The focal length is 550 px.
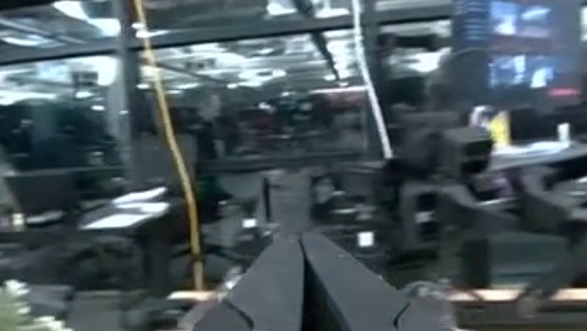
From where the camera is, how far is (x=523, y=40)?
1.47 meters

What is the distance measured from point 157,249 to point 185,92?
146.8 centimetres

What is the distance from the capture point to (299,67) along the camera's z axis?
134.55 inches

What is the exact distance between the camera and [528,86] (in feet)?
4.99

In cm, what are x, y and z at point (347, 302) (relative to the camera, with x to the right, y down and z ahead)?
(0.7, 1.9, 7.5)

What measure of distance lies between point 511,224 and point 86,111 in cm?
331.8

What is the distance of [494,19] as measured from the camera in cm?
139.6

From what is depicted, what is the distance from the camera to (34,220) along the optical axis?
2113 millimetres

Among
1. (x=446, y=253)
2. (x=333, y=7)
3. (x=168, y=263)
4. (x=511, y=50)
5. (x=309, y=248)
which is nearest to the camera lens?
(x=309, y=248)

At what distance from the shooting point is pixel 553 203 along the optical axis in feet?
2.03

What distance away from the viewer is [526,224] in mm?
622

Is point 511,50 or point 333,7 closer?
point 511,50

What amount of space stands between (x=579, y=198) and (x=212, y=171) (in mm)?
2614

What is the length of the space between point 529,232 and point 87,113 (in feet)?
10.88

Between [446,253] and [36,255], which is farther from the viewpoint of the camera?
[36,255]

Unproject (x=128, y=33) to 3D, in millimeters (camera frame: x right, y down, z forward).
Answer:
(-1046, -835, 3414)

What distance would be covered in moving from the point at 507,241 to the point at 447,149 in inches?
4.74

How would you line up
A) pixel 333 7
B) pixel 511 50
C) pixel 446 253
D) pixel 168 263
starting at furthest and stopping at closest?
pixel 333 7 → pixel 168 263 → pixel 511 50 → pixel 446 253

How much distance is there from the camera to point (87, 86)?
347.6 centimetres

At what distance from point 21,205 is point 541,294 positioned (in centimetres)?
212.2

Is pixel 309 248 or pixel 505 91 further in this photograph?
pixel 505 91

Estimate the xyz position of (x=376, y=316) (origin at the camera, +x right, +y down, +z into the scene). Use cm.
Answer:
(1.0, 1.9, 7.1)

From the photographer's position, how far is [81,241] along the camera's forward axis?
197.1cm
